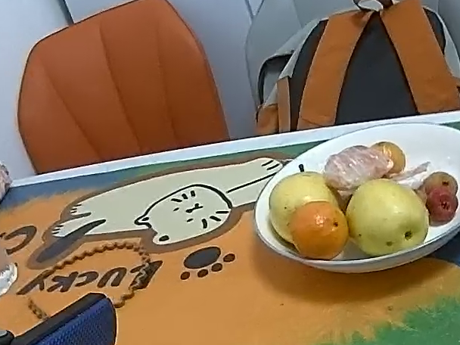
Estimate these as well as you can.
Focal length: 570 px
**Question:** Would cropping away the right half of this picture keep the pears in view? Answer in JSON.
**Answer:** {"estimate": "no"}

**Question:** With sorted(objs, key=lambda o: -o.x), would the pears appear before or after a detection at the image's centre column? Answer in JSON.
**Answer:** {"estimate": "before"}

